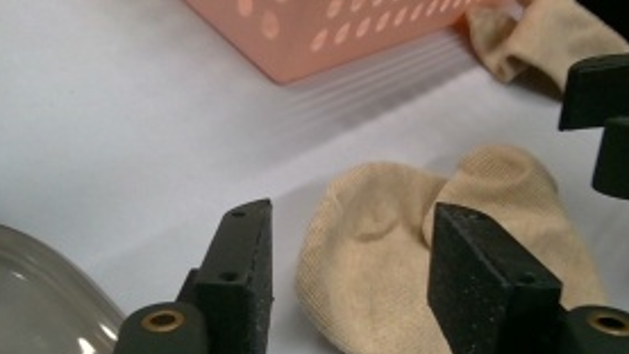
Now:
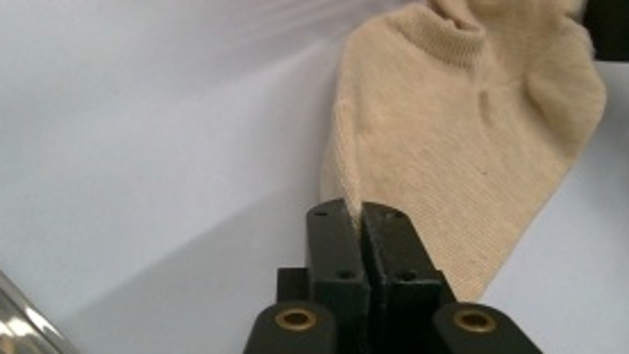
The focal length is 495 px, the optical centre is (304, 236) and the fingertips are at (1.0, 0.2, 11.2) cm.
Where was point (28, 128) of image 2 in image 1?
[129, 206]
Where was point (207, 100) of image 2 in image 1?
[257, 182]
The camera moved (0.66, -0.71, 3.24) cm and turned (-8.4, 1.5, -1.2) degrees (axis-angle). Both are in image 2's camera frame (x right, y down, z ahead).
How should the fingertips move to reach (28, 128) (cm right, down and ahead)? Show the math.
Same point in image 1: (129, 206)
Lens distortion: small
Without the rotation = (129, 206) rotated by (8.4, -1.5, 1.2) degrees = (112, 127)
Parallax in x = 112 - 28 = 84 px
Pixels from centre = 112 - 304 = -192 px
Depth = (focal length · move right - pixels from centre · move ahead) / parallax = (495 · 0.66 - (-192) · 3.24) / 84 = (326.7 - (-622.08)) / 84 = 948.78 / 84 = 11.3 cm
Right of the camera = (x - centre x) · depth / focal length = (28 - 304) · 11.3 / 495 = -6.3 cm
Down from the camera = (y - centre y) · depth / focal length = (128 - 236) · 11.3 / 495 = -2.5 cm
Offset = (right, down, depth) - fingertips = (-6.3, -2.5, 11.3) - (1.0, 0.2, 11.2) = (-7.3, -2.7, 0.1) cm
Between the fingers? no
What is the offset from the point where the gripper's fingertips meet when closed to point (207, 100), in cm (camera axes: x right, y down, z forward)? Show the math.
Same point in image 1: (257, 182)
Lens distortion: small
Without the rotation = (257, 182) rotated by (8.4, -1.5, 1.2) degrees = (244, 105)
Parallax in x = 244 - 207 = 37 px
Pixels from centre = 244 - 304 = -60 px
Depth = (focal length · move right - pixels from centre · move ahead) / parallax = (495 · 0.66 - (-60) · 3.24) / 37 = (326.7 - (-194.4)) / 37 = 521.1 / 37 = 14.1 cm
Right of the camera = (x - centre x) · depth / focal length = (207 - 304) · 14.1 / 495 = -2.8 cm
Down from the camera = (y - centre y) · depth / focal length = (100 - 236) · 14.1 / 495 = -3.9 cm
Offset = (right, down, depth) - fingertips = (-2.8, -3.9, 14.1) - (1.0, 0.2, 11.2) = (-3.8, -4.1, 2.9) cm
Between the fingers? no
